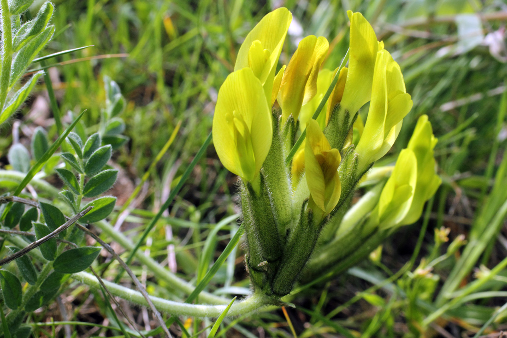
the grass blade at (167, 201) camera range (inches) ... 3.5
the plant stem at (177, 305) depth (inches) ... 3.1
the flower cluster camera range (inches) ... 2.9
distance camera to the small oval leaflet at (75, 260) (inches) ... 3.1
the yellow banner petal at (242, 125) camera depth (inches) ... 2.7
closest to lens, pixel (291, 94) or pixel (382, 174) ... pixel (291, 94)
